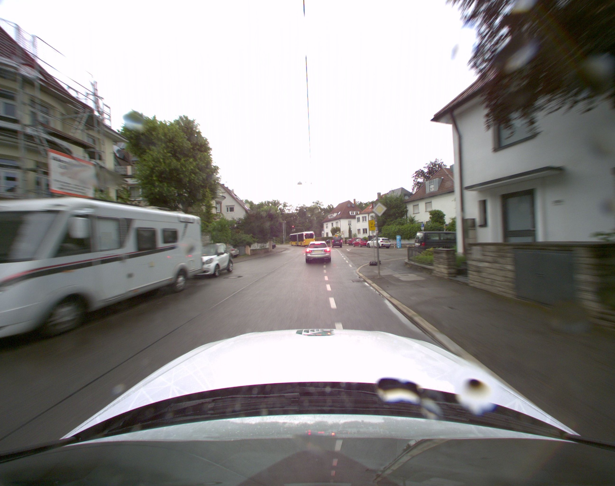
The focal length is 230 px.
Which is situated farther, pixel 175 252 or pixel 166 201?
pixel 166 201

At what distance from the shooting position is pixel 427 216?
36.9 metres

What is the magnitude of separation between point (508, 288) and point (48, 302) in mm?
9024

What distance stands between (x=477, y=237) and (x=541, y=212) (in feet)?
6.96

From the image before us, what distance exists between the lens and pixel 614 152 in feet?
18.6

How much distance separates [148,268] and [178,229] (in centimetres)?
184

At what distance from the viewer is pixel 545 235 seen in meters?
6.96

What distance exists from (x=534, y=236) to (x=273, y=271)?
1053 centimetres

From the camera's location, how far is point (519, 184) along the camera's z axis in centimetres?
751

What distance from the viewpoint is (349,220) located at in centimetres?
6917

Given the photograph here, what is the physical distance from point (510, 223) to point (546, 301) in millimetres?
4751

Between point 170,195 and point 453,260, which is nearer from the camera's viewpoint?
point 453,260

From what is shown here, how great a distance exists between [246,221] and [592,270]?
104 ft

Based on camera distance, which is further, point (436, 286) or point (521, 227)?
point (521, 227)

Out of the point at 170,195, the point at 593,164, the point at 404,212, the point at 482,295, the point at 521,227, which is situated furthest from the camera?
the point at 404,212

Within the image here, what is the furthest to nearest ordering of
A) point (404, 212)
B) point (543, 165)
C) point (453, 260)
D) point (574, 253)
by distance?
point (404, 212) → point (453, 260) → point (543, 165) → point (574, 253)

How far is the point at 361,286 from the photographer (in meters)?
8.12

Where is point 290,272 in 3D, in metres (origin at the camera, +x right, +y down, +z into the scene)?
(-1.07, 1.54, 11.68)

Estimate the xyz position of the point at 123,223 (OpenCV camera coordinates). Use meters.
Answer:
(-4.39, -0.41, 5.37)

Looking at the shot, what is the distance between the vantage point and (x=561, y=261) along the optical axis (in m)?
4.09

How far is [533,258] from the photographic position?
4597mm

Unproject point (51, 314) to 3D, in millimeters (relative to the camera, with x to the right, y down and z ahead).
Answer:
(-4398, 1213, 3890)

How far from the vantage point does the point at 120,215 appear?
532cm
